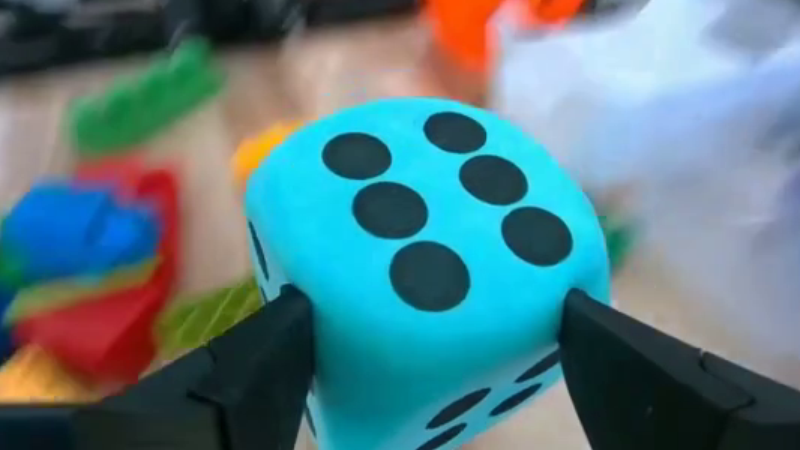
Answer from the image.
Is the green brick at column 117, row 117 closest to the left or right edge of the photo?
Left
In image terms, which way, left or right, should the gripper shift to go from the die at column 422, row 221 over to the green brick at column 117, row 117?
Left
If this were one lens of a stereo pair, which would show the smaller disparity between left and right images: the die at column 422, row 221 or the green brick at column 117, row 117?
The green brick
